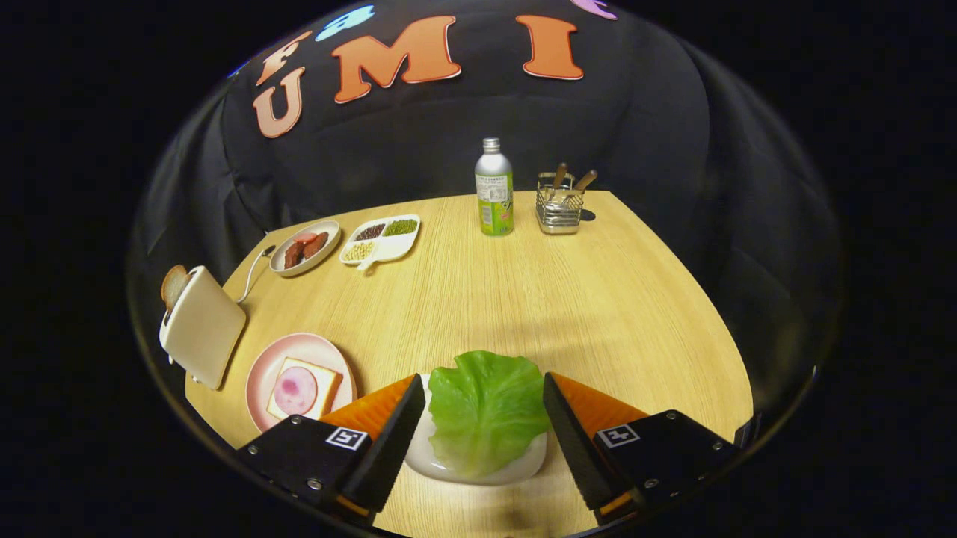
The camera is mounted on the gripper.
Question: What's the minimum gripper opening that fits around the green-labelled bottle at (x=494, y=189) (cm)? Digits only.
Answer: 6.0

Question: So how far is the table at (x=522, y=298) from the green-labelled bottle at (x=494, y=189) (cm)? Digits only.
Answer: 20.2

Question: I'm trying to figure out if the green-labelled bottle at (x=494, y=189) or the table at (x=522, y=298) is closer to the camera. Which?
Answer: table

